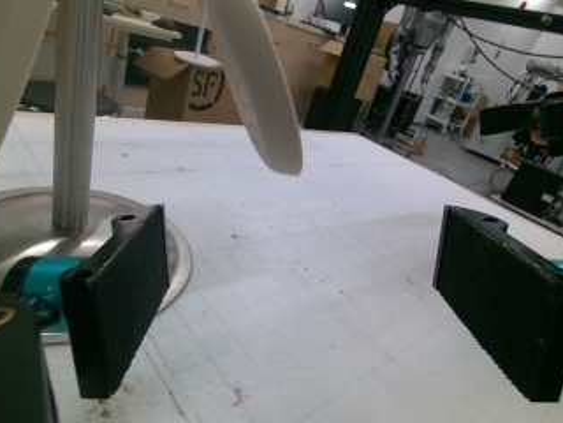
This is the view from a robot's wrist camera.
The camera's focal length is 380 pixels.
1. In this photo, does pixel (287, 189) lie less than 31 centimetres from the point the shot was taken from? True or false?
False
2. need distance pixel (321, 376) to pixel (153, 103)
Around 193.7 centimetres
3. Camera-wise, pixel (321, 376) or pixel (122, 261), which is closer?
Pixel (122, 261)
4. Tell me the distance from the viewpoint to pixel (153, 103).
Around 190.4 centimetres
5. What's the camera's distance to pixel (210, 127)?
Around 53.1 centimetres
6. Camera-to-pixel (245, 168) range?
Around 43.1 centimetres
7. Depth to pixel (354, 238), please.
Around 35.8 centimetres
